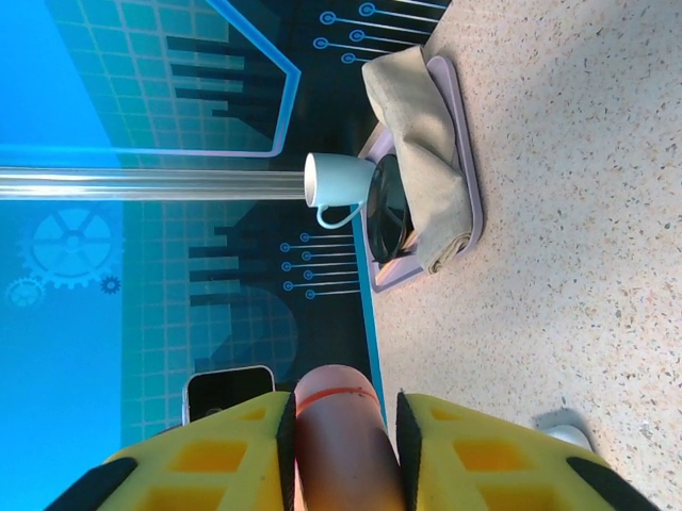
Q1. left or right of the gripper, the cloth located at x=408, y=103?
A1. right

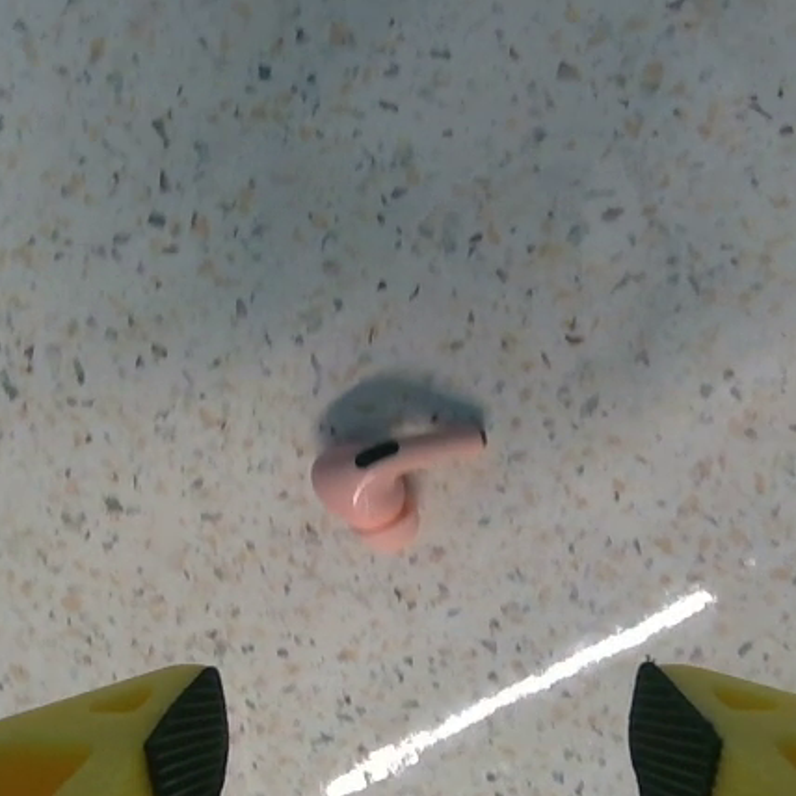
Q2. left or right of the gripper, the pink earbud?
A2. left

